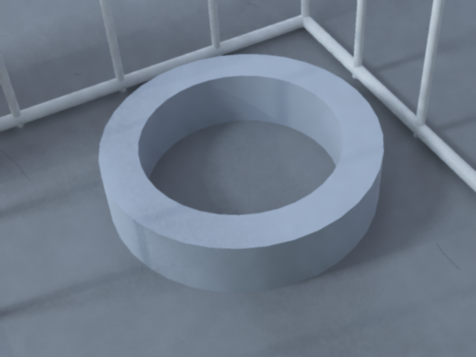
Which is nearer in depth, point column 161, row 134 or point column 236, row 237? That would be point column 236, row 237.
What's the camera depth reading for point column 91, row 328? 25.5 cm or so.
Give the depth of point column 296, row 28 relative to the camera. Approximately 36.7 cm.
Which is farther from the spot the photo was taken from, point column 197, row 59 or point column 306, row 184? That would be point column 197, row 59.
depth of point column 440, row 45 About 35.5 cm.
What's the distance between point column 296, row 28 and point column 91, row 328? They're about 18.3 cm apart.
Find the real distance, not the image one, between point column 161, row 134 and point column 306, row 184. roughly 6.2 cm
